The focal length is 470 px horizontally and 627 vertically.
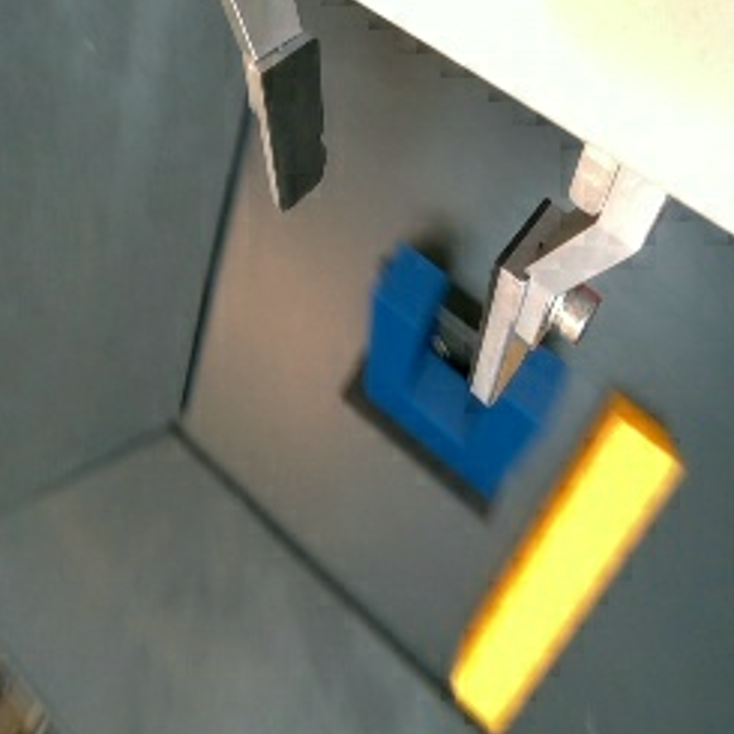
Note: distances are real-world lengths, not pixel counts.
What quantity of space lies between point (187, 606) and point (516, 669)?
0.276 m

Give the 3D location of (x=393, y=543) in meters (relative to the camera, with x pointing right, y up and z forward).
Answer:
(0.022, -0.110, 0.386)

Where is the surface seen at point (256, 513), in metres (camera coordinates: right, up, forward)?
(-0.104, -0.104, 0.438)

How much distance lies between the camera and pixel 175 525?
429 millimetres

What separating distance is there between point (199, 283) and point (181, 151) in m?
0.083

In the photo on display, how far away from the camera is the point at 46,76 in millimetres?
303

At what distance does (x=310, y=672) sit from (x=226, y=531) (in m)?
0.120

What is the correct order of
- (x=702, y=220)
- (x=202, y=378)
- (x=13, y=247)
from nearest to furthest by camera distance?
(x=702, y=220), (x=13, y=247), (x=202, y=378)

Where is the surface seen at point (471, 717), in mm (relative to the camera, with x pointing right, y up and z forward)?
(89, -223, 395)

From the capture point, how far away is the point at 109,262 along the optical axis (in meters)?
0.365

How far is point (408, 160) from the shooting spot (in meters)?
0.314

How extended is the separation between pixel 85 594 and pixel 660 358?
1.557 feet

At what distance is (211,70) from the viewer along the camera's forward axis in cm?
32.9

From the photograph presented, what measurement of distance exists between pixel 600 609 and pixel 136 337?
399 mm

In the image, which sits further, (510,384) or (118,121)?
(118,121)

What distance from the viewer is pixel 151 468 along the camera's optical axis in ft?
1.461

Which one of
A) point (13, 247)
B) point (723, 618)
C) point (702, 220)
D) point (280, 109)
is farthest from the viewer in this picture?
point (13, 247)

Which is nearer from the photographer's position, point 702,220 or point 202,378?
point 702,220

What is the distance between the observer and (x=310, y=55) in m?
0.135

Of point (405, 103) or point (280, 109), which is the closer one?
point (280, 109)

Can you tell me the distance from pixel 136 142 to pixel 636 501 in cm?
37.6

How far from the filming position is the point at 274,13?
0.409 feet

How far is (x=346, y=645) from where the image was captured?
1.320 feet
